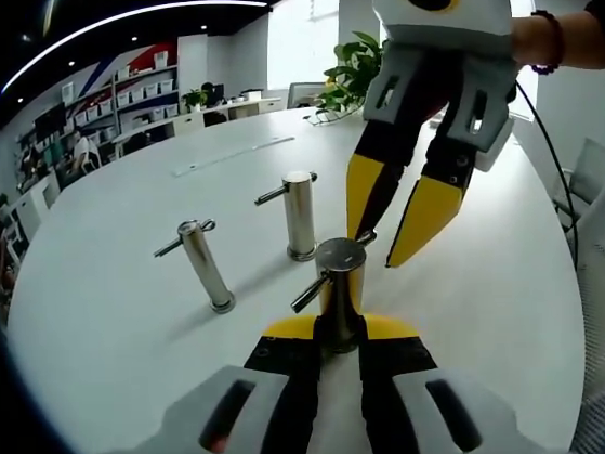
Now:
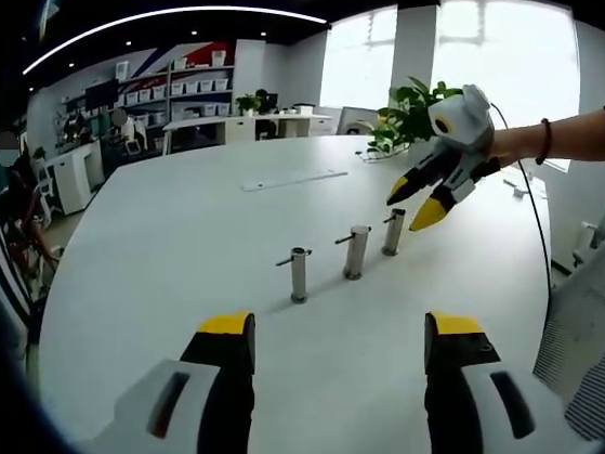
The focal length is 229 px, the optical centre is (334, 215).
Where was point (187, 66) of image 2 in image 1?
[131, 74]
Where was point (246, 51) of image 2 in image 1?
[188, 47]
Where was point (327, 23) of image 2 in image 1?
[268, 5]
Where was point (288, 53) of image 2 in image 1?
[231, 42]
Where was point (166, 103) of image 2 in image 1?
[114, 116]
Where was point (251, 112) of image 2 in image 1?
[198, 106]
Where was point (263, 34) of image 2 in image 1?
[204, 27]
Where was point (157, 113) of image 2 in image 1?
[107, 128]
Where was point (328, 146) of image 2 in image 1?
[273, 117]
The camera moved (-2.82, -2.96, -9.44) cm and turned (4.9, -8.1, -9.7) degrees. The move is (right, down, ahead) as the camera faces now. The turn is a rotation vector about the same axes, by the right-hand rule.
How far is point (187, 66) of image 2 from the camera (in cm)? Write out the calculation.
Same point in image 1: (131, 74)
Lens distortion: too large to triangulate
Estimated depth ~ 347.7 cm
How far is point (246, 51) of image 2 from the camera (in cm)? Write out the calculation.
Same point in image 1: (188, 47)
Lens distortion: too large to triangulate
Estimated depth ~ 405.4 cm
